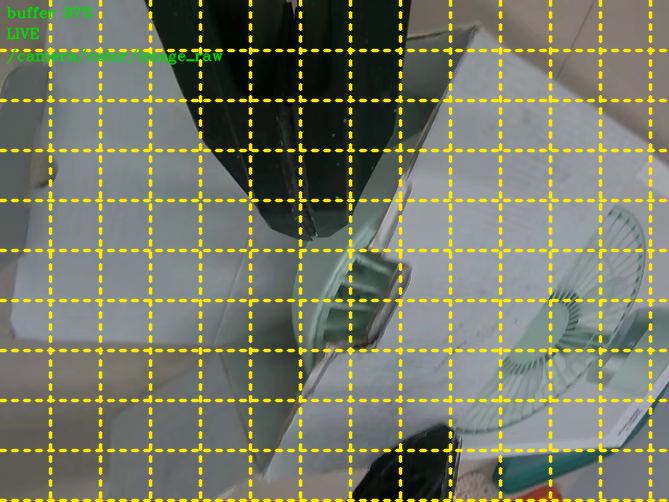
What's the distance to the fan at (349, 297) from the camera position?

roughly 0.130 m

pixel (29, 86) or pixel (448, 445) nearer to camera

pixel (29, 86)

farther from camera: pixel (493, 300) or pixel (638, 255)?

pixel (638, 255)

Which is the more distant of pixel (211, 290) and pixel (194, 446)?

pixel (211, 290)

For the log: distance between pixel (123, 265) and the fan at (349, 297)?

roughly 0.103 m

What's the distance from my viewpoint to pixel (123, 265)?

roughly 0.173 m

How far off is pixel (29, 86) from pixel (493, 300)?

roughly 0.169 m

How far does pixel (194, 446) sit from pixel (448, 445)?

roughly 0.102 m

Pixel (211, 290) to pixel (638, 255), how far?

roughly 0.185 m

